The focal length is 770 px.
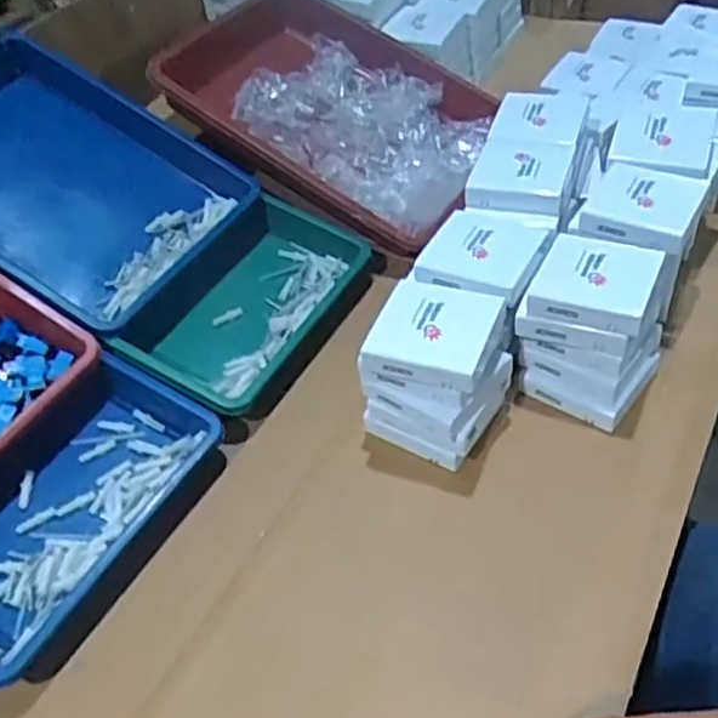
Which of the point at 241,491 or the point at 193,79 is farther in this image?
the point at 193,79

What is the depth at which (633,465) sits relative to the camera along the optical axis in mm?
599

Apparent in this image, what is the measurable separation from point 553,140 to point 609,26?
16.83 inches

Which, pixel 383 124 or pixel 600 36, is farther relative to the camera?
pixel 600 36

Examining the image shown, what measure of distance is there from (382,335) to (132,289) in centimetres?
26.6

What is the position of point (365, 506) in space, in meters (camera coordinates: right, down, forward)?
(0.005, 0.113, 0.596)

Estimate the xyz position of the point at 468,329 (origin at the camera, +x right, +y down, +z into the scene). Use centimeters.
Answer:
(8.0, -2.2, 55.9)

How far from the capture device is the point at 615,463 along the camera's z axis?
23.67 inches

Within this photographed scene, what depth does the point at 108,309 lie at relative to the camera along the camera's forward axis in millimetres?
691

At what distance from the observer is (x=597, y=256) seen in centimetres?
59.8

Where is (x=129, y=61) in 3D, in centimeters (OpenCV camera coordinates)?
(-28.9, -37.5, 97.5)

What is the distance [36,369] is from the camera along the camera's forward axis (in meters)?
0.629

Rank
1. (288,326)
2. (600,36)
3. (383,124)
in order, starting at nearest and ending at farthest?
(288,326), (383,124), (600,36)

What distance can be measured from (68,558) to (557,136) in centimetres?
56.1

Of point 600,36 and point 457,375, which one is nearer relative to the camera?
point 457,375

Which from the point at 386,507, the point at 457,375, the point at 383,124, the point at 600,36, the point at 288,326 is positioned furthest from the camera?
the point at 600,36

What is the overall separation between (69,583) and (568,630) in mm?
352

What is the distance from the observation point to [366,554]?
58.5 cm

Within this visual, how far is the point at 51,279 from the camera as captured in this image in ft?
2.280

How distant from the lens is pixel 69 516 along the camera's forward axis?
0.590 meters

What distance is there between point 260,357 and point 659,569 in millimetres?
362

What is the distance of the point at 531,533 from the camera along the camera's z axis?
577 mm

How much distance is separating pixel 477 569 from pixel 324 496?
12.7cm
